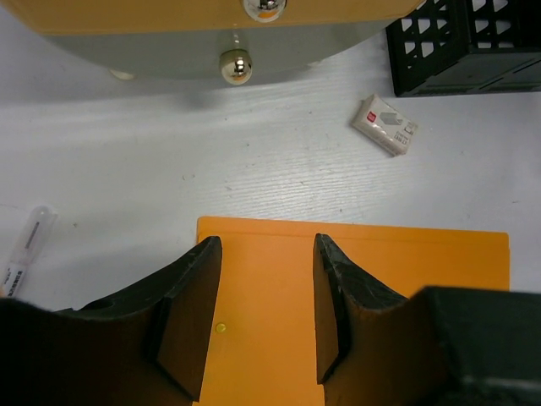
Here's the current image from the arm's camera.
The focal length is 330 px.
> So which is further, the point at (412,147) or the point at (505,333)?
The point at (412,147) is the farther one.
> Under 20 cm from the camera, the point at (32,194)? (yes/no)
no
> Which one's nearer, the point at (290,349) or the point at (106,379)?
The point at (106,379) sits closer.
> Distance of the point at (322,222) relative to the point at (412,147)? A rough figure will do.
~12 cm
> What depth would a depth sensor at the camera report for the point at (41,134)? A rough figure will do.
About 24 cm from the camera.
> I want to know how far the point at (505,333) is from the point at (290,349). A rough figure will do.
My estimate is 26 cm.
> In this picture, how far from the camera is the point at (322,222)? A rough figure will do.
About 29 cm from the camera.
